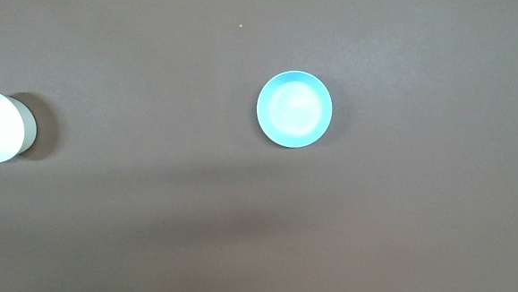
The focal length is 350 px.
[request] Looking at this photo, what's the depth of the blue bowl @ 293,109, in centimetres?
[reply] 58.9 centimetres.
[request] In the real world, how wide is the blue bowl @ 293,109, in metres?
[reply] 0.124 metres.
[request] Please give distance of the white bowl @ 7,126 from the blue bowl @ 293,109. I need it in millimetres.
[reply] 471 millimetres.
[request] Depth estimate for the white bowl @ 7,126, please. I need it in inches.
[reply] 22.1 inches.
